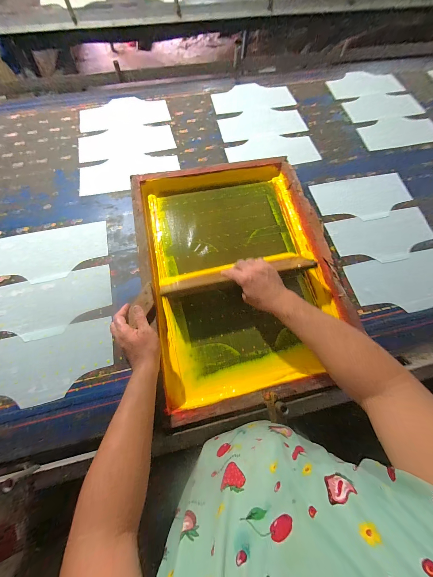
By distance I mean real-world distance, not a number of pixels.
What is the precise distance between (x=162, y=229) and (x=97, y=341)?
0.359 meters

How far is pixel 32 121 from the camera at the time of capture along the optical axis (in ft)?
2.681

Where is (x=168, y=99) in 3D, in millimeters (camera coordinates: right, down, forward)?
(-196, -773, 886)

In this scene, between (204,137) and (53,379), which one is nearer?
(53,379)

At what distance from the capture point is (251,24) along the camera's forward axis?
148.7 centimetres

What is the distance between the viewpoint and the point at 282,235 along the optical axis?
0.661 m

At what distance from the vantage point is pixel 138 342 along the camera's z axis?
1.389 ft

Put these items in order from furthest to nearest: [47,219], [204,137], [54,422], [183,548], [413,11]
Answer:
1. [413,11]
2. [204,137]
3. [47,219]
4. [54,422]
5. [183,548]

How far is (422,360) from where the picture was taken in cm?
55.5

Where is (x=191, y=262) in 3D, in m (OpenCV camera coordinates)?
(-0.072, -0.073, 0.618)

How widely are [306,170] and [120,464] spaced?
0.947 metres

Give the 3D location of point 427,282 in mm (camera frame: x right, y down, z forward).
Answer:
(614, -18, 631)

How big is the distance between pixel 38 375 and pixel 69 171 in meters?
0.645

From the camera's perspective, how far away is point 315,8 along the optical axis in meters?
1.411

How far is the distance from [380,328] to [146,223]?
72.7 cm

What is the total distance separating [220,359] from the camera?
526 millimetres

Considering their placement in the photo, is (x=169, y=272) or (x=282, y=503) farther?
(x=169, y=272)

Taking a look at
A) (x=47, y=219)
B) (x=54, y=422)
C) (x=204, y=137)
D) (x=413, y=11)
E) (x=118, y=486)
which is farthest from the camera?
(x=413, y=11)

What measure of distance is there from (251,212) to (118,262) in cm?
43.2

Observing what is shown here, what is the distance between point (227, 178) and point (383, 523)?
80.0 centimetres

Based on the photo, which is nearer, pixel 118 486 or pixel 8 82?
pixel 118 486

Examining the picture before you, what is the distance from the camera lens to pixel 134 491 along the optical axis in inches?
12.04

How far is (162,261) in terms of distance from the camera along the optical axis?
0.611m
